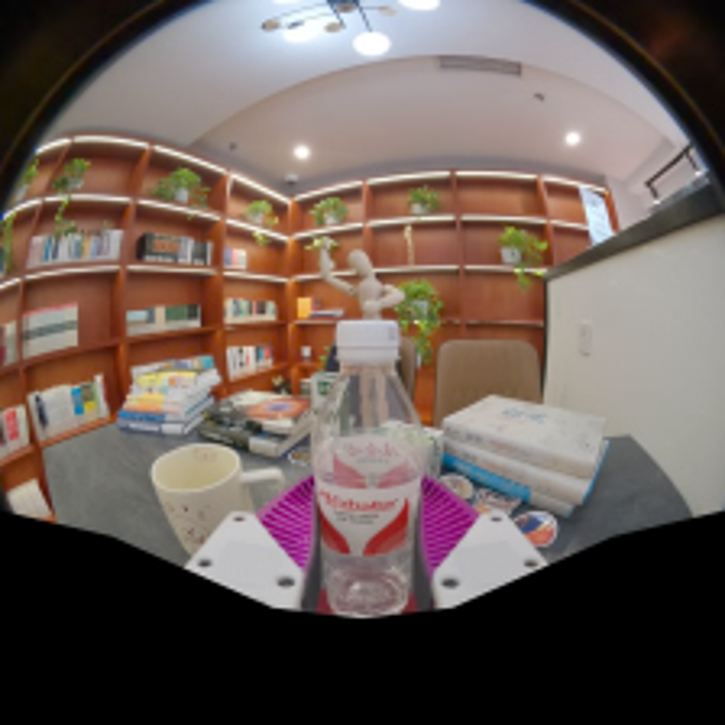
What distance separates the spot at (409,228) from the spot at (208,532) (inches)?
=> 96.6
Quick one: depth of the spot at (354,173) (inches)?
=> 86.9
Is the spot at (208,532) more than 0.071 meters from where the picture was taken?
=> yes
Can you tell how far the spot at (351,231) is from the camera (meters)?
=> 2.413
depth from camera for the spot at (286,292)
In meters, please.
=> 2.619
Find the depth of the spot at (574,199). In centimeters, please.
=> 164.3
